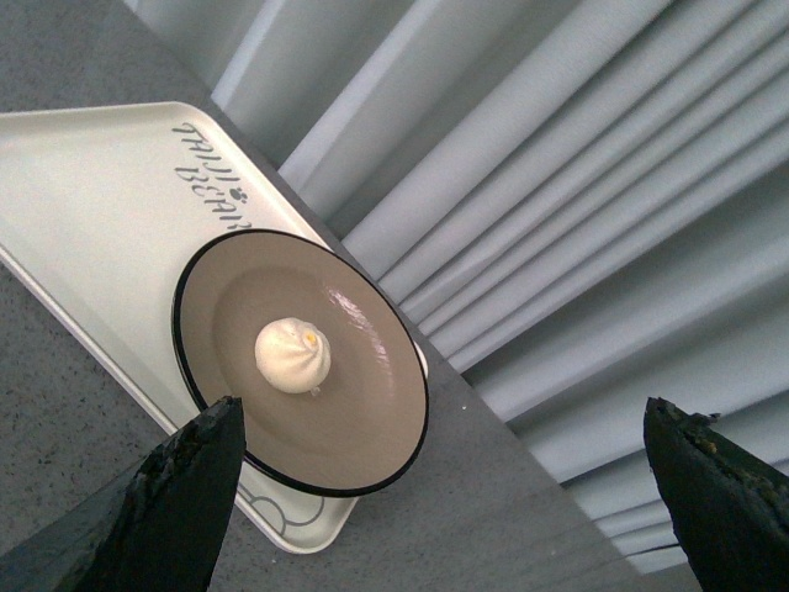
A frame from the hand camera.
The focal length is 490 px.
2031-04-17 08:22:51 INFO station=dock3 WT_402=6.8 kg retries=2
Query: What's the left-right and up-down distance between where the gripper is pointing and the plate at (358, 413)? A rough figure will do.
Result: 4 centimetres to the left, then 19 centimetres down.
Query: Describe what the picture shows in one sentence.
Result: A small cream-coloured bun sits on a brownish dish with a black rim, which rests on a cream tray with lettering on a speckled dark surface, beside pale grey pleated fabric and between two black gripper fingers.
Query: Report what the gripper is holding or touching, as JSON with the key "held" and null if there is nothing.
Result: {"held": null}
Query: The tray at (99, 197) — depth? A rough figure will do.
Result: Roughly 37 centimetres.
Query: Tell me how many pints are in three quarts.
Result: There are six pints in three quarts.
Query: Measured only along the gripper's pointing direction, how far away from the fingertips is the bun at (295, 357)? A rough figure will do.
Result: Roughly 19 centimetres.
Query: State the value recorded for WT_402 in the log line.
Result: 6.8 kg
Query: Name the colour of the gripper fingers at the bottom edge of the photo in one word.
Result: Black
